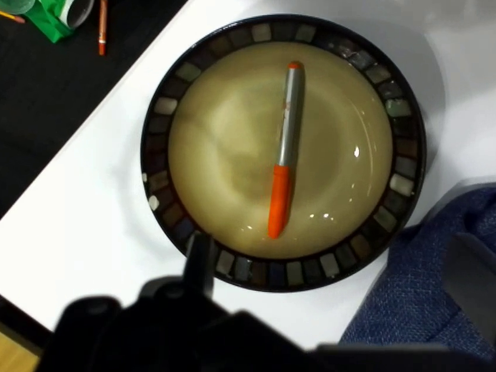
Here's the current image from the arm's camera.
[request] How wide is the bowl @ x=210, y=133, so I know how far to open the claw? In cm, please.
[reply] 19.5 cm
